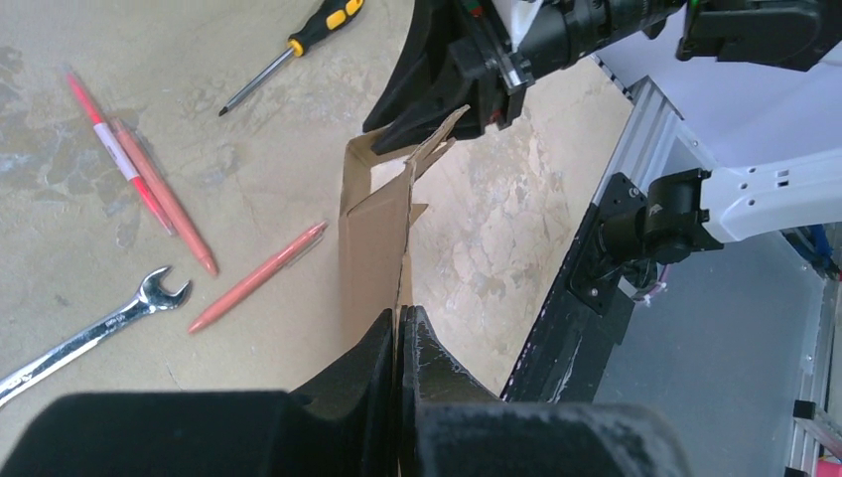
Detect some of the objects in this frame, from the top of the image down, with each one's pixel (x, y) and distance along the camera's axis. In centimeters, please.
- red and white pen: [103, 131], 32.9 cm
- pink pen: [296, 249], 38.3 cm
- silver wrench: [150, 297], 32.6 cm

